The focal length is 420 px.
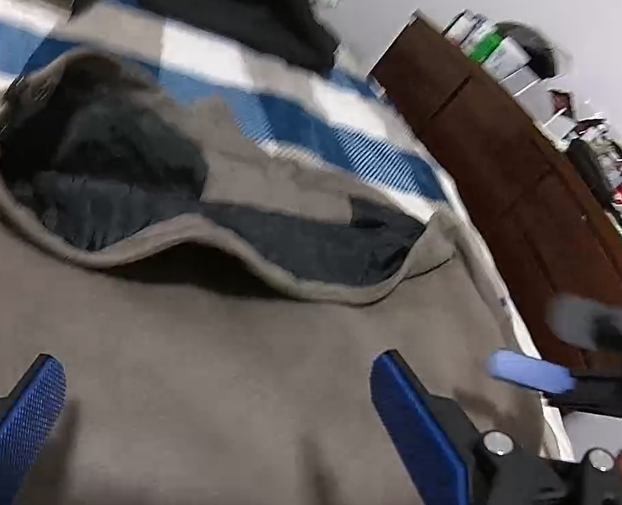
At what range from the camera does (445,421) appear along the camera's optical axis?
0.087 m

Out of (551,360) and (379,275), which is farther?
(551,360)

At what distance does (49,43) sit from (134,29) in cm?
17.5

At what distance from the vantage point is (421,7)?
6.084 ft

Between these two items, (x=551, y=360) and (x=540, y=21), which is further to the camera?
(x=540, y=21)

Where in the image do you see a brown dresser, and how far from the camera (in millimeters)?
[518,193], 944 millimeters

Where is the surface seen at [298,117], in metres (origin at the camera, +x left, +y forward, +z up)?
(0.014, 0.608, 0.201)

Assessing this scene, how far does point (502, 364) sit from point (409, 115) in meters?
1.161

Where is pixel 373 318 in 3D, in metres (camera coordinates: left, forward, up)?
(-0.047, 0.305, -0.048)

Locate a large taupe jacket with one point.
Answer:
(165, 369)

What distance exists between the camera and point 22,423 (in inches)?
2.92

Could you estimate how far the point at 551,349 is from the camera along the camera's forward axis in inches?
31.97

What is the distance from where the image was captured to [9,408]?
72mm

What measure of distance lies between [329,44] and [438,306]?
2.051 ft

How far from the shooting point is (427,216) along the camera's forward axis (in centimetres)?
63.0

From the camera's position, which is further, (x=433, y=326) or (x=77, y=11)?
(x=77, y=11)

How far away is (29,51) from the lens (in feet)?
1.188

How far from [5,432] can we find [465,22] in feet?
4.861

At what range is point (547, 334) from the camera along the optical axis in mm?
825
